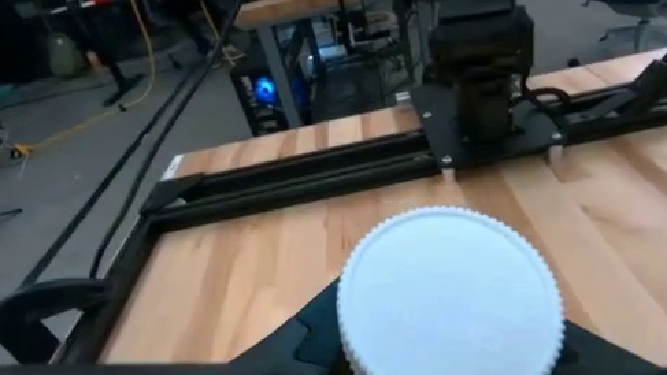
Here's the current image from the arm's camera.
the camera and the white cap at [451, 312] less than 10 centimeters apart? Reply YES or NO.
YES
